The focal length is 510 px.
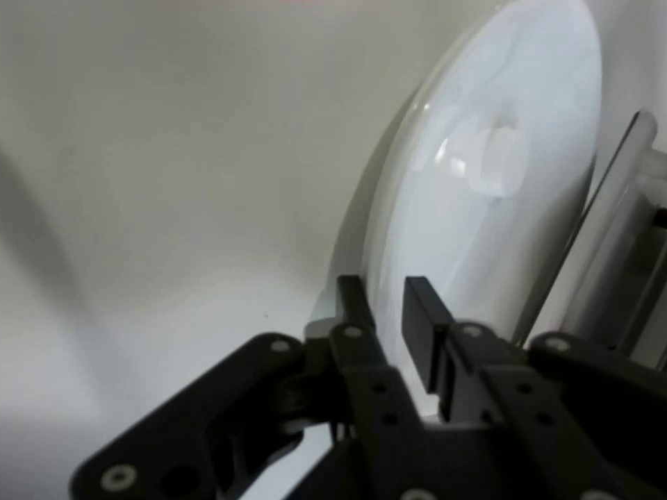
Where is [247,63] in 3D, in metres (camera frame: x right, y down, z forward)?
(-0.023, -0.049, 0.132)

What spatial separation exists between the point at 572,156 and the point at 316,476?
0.211m

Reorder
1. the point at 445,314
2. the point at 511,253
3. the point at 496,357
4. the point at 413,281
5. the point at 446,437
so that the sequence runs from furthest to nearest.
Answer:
the point at 511,253, the point at 413,281, the point at 445,314, the point at 496,357, the point at 446,437

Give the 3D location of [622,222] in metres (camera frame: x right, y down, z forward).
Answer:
(0.204, -0.019, 0.380)

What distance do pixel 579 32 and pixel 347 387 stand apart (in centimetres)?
17.7

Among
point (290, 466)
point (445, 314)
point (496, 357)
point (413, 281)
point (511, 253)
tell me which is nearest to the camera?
point (496, 357)

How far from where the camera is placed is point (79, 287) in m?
0.119

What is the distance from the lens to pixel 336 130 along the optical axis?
160mm

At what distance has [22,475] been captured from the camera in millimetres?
124

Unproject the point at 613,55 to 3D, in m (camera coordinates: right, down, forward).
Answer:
(0.145, -0.101, 0.278)

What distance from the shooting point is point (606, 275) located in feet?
1.301

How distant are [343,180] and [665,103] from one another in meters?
0.288

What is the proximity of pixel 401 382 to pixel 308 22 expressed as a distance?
3.91 inches

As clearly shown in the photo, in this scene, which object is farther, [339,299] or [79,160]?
[339,299]

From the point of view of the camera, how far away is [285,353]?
116 mm

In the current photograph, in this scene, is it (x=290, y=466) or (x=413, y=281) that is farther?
(x=290, y=466)

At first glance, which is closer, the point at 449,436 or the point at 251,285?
the point at 449,436

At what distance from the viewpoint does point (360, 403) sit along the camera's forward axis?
0.094 metres

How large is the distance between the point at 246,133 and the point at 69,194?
4.9cm

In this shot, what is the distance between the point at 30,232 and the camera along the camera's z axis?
108 mm

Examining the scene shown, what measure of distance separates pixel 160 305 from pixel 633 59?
0.294 metres

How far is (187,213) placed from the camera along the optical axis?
0.133 meters

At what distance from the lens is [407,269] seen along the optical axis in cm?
19.8
